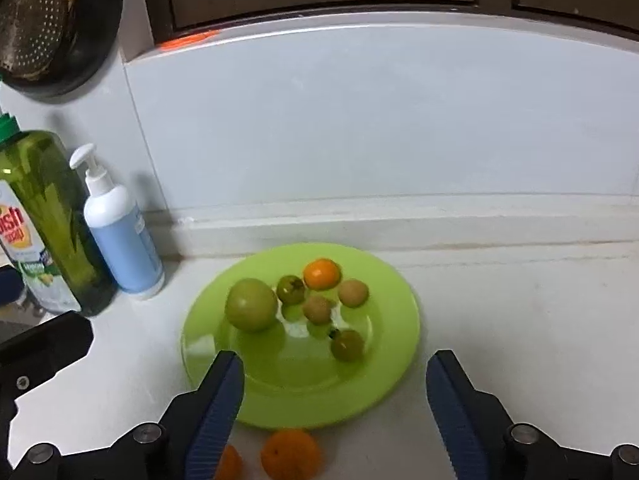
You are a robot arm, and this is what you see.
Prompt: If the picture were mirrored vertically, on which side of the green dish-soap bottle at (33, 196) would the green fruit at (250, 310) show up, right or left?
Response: Right.

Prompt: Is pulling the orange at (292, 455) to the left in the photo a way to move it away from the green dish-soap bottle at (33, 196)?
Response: No.

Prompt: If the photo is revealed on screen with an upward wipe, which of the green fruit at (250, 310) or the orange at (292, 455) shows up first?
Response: The orange.

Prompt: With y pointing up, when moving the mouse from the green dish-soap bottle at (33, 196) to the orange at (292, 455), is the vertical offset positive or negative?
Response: Negative.

